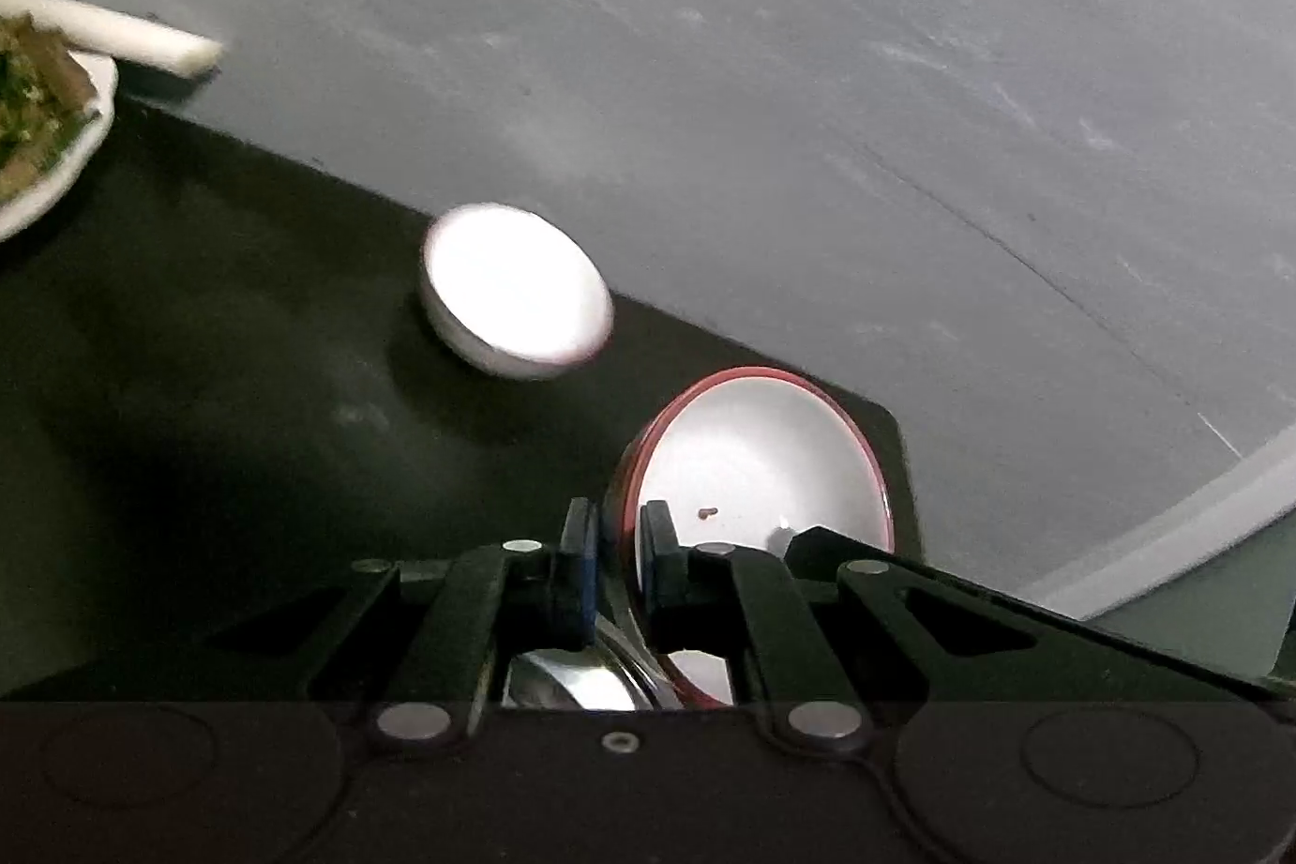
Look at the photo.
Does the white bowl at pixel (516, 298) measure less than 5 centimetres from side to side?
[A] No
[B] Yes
A
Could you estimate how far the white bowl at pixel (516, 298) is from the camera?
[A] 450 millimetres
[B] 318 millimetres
B
